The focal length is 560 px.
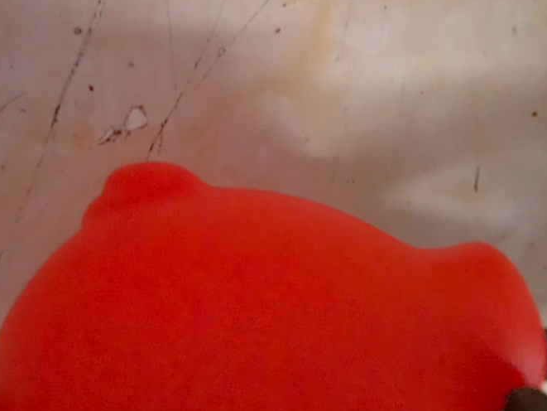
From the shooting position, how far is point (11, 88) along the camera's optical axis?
14.6 cm

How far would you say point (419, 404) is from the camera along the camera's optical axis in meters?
0.086

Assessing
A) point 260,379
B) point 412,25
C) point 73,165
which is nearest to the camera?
point 260,379

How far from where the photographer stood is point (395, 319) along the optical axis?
89 mm

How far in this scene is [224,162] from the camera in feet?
0.561

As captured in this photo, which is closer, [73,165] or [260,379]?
[260,379]

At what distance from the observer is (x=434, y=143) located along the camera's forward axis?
197 millimetres

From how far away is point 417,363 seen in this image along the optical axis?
0.087m

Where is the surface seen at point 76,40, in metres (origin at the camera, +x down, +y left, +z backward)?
(-0.044, 0.056, -0.150)

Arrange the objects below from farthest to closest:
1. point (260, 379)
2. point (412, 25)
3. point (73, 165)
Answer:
point (412, 25)
point (73, 165)
point (260, 379)

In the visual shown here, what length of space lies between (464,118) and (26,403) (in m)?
0.165

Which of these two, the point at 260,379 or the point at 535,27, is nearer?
the point at 260,379

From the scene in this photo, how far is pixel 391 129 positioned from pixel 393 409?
0.119 meters

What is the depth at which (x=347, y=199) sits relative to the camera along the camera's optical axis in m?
0.188

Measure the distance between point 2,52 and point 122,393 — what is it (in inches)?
4.06

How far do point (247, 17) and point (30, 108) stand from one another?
0.226 feet

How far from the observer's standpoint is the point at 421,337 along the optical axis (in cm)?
8.9

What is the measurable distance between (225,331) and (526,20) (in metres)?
0.174

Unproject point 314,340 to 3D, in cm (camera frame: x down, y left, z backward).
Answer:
(1.7, -0.5, -8.5)

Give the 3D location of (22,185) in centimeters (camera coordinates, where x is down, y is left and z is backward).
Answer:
(-0.6, 7.0, -15.1)

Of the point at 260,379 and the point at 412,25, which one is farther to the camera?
the point at 412,25

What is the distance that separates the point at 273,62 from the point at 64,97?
0.064 m

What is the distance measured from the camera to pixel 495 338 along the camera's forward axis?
0.303 ft
